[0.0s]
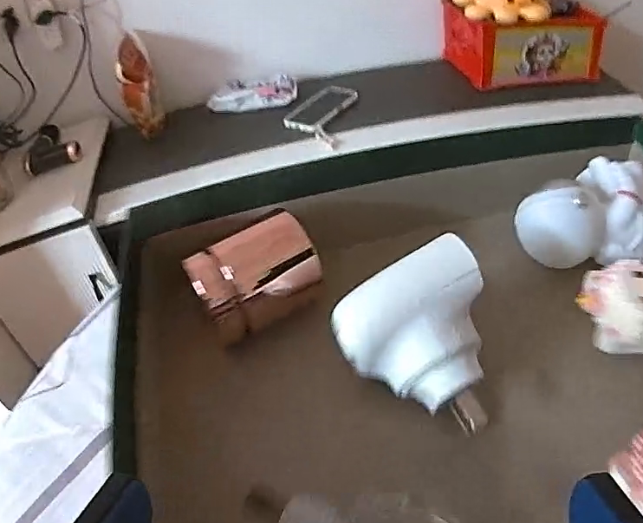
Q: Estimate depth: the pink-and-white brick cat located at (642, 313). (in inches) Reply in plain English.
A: Maybe 8 inches.
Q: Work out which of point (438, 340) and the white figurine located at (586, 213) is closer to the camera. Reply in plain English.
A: It looks like point (438, 340) is nearer.
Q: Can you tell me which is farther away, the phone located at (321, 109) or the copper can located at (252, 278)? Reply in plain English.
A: The phone, it's more distant.
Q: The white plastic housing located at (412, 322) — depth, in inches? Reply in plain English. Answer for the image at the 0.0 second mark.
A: Roughly 7 inches.
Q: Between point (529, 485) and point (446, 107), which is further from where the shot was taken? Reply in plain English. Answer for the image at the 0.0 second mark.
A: Point (446, 107) is further.
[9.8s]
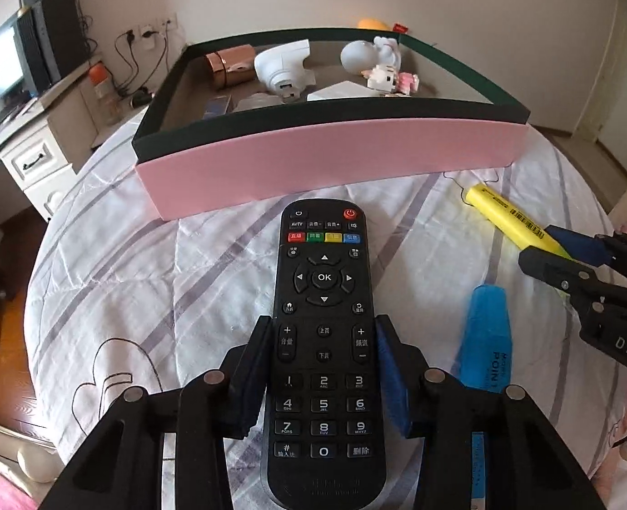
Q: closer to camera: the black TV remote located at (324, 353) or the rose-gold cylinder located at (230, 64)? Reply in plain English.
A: Going with the black TV remote.
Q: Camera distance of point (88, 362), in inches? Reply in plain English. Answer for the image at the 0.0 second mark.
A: 10 inches from the camera.
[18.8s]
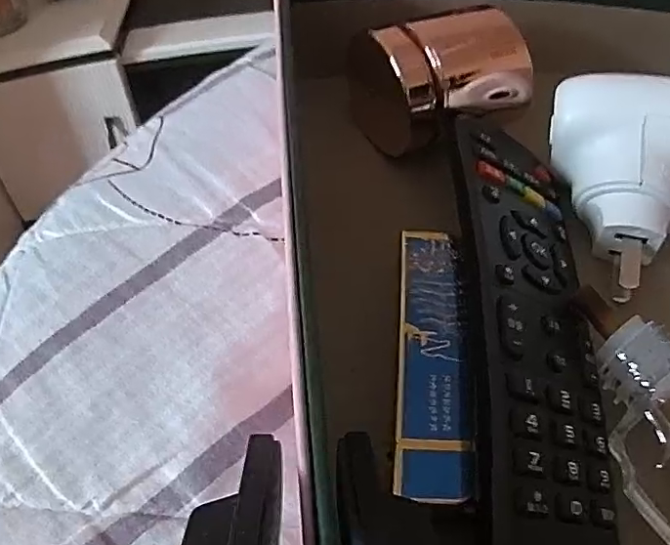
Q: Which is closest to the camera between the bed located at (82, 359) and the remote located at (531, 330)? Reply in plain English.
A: The remote, I think.
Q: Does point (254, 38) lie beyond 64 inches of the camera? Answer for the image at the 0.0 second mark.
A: no
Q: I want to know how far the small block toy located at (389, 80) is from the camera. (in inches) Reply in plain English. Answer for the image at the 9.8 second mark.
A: The camera is 9 inches from the small block toy located at (389, 80).
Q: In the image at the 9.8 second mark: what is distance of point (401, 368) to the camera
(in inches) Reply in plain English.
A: About 3 inches from the camera.
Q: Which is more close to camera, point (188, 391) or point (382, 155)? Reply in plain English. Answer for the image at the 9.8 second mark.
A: Point (188, 391).
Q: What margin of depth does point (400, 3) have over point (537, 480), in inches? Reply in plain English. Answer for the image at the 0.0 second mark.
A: 37 inches behind.
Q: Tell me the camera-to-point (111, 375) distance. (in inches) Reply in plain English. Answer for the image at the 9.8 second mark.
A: Point (111, 375) sits about 4 inches away.
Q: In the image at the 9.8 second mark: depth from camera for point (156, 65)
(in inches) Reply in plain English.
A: 34 inches from the camera.
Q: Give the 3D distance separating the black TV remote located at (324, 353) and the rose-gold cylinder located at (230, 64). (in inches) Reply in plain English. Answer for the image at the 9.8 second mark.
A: It comes to 11 inches.
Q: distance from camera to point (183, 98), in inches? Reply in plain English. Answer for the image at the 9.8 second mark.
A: Looks like 8 inches.
